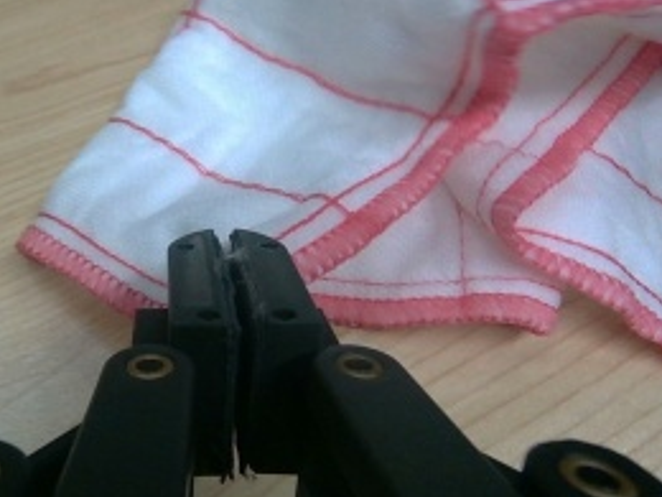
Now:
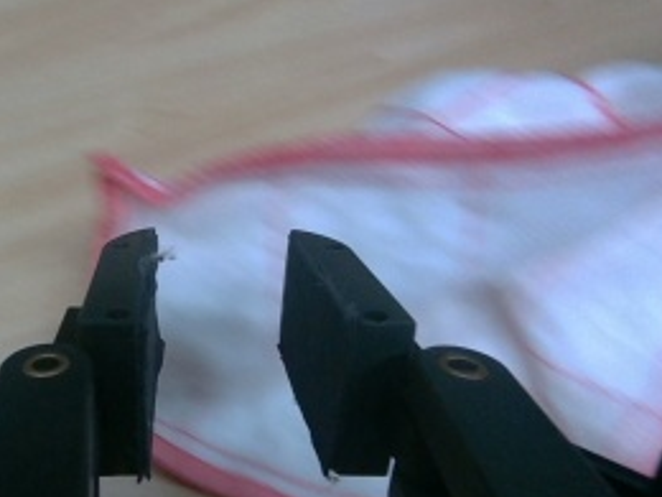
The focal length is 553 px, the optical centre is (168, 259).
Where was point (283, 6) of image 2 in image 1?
out of view
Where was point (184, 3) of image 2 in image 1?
out of view
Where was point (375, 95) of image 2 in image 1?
out of view
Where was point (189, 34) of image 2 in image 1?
out of view
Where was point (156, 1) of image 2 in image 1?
out of view
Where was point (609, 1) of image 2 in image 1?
out of view
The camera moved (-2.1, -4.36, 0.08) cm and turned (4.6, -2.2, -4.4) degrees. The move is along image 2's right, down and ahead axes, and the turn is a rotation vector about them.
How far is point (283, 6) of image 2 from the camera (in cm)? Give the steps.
Same point in image 1: out of view, so can't triangulate
Depth ~ 25.9 cm
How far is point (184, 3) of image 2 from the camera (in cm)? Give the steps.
Same point in image 1: out of view, so can't triangulate
Depth ~ 26.2 cm
